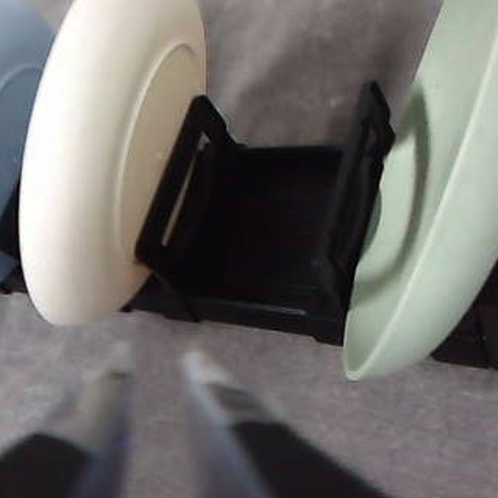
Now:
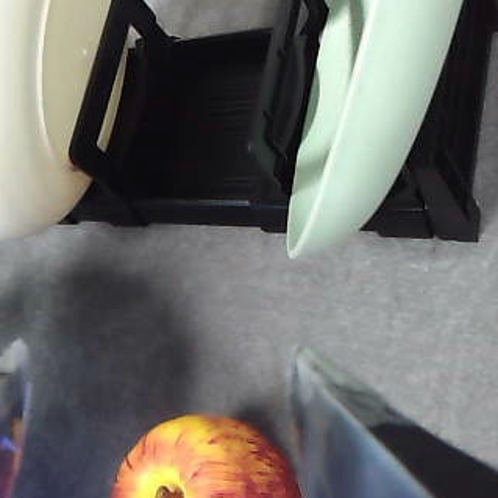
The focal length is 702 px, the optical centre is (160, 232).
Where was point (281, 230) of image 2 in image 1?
[335, 342]
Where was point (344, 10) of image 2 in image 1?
[410, 137]
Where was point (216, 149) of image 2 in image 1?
[274, 254]
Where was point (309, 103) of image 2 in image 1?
[370, 222]
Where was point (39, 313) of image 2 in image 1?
hidden
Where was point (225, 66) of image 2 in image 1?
[288, 175]
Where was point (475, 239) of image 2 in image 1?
out of view
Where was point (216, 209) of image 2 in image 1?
[271, 315]
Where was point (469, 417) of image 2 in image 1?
out of view
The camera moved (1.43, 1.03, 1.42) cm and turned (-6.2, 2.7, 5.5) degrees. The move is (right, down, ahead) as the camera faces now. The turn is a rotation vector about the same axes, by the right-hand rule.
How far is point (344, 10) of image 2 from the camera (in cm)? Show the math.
In image 1: (410, 137)
Lens distortion: small
Corrected for the turn = (410, 137) rotated by (6.2, -2.7, -5.5) degrees = (365, 38)
Shift in y = 38 − 10 = 28 px
Pixels from centre = 38 − 232 = -194 px
Depth = (focal length × move down − pixels from centre × move ahead) / shift = (702 × 1.03 − (-194) × 1.42) / 28 = (723.06 − (-275.48)) / 28 = 998.54 / 28 = 35.7 cm
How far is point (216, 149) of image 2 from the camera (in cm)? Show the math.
In image 1: (274, 254)
Lens distortion: small
Corrected for the turn = (274, 254) rotated by (6.2, -2.7, -5.5) degrees = (239, 169)
Shift in x = 239 − 216 = 23 px
Pixels from centre = 239 − 160 = 79 px
Depth = (focal length × move right − pixels from centre × move ahead) / shift = (702 × 1.43 − 79 × 1.42) / 23 = (1003.86 − 112.18) / 23 = 891.68 / 23 = 38.8 cm
